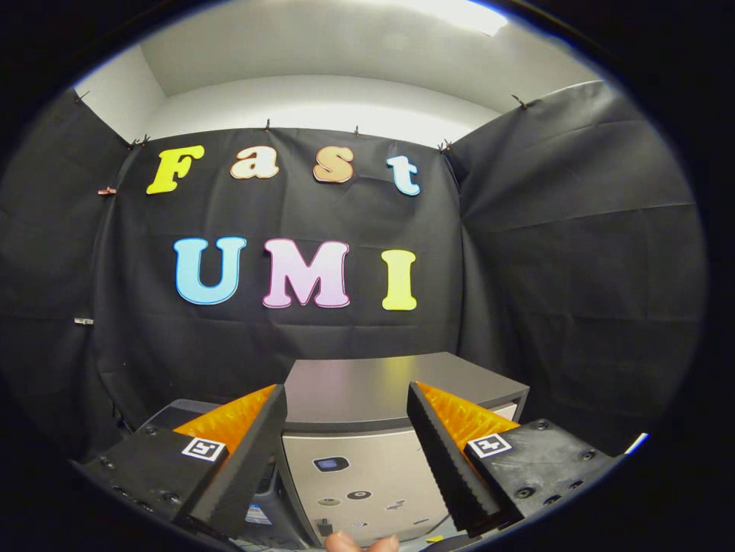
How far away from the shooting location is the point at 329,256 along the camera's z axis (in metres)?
1.028

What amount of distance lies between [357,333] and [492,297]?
1.922ft

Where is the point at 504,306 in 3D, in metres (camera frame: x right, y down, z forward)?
(0.541, 0.128, 0.873)

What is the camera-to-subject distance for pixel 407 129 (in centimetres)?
126.5

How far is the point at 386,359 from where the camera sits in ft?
1.737

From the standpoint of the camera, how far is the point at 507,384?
0.309m

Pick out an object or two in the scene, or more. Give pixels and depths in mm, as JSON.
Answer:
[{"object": "washing machine", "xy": [360, 452], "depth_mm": 244}]

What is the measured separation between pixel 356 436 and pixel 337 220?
0.972 metres

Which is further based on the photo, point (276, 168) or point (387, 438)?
point (276, 168)

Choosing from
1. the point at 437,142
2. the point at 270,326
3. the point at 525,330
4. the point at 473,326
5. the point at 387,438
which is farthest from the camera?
the point at 437,142

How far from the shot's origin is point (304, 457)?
23.3 cm

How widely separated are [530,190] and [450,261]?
0.524 metres

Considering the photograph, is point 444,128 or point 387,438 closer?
point 387,438

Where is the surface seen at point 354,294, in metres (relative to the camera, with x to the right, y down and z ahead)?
(-0.055, 0.089, 1.031)

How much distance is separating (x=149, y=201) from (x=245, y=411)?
128.9 cm

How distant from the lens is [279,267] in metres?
0.956

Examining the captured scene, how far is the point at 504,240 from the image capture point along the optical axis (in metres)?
0.892

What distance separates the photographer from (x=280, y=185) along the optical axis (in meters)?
1.013
